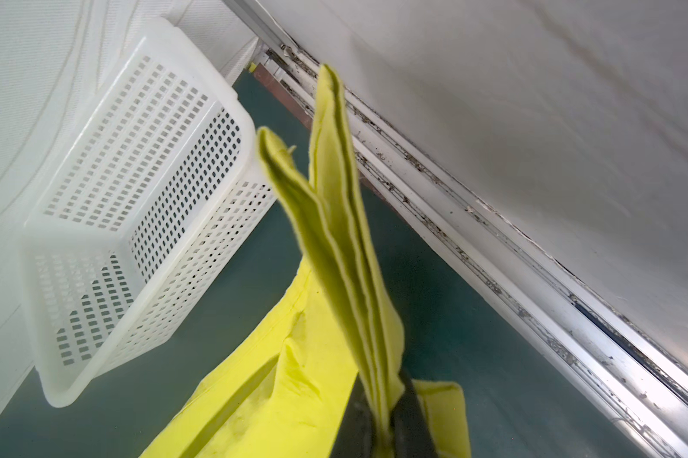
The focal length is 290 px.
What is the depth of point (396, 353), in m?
0.08
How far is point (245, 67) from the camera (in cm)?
44.0
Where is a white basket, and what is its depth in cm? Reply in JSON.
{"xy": [154, 201], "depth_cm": 45.7}
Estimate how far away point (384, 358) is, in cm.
7.8
